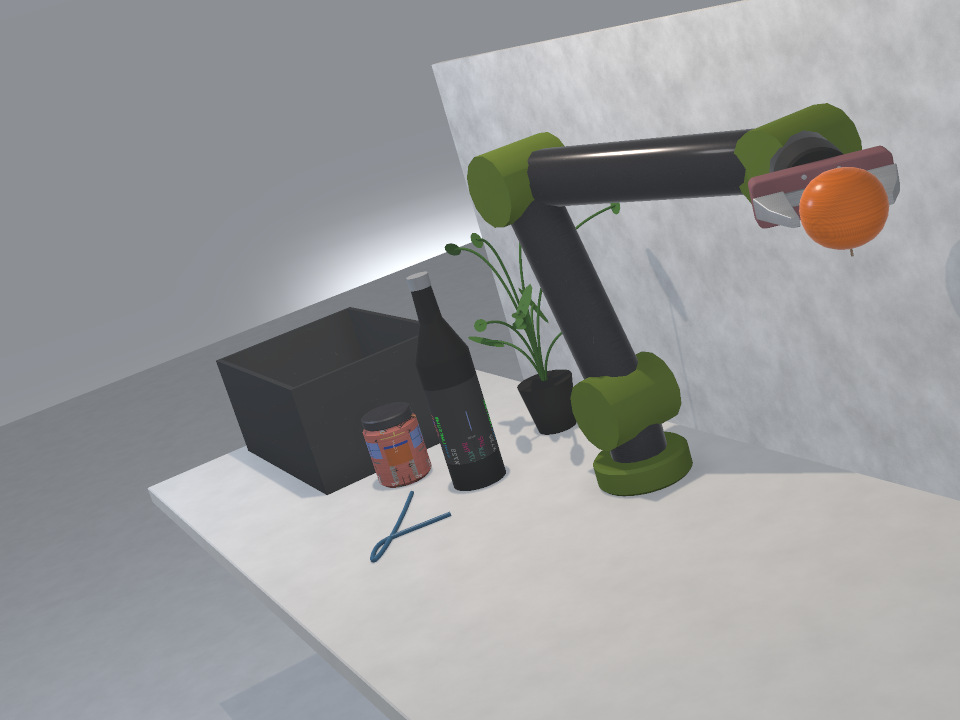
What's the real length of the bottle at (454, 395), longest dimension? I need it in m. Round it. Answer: 0.3 meters
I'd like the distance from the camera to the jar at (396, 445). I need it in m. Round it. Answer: 1.8 meters
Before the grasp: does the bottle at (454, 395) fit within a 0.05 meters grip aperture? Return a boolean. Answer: false
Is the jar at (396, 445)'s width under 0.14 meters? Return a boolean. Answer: true
